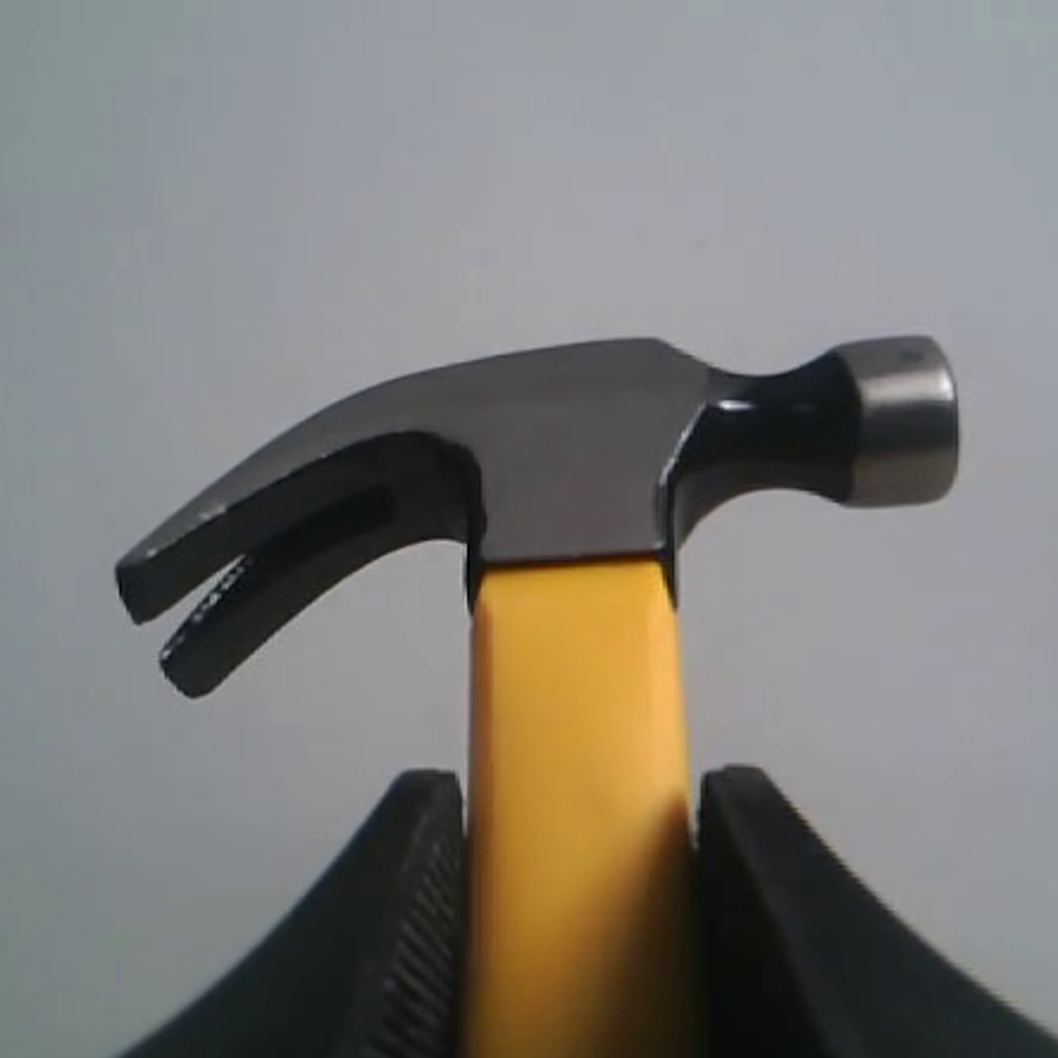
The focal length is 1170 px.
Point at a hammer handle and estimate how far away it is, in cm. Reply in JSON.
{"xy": [580, 1018], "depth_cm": 9.9}
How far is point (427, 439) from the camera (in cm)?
14.0
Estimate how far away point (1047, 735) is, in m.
0.48
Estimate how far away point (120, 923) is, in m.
0.59
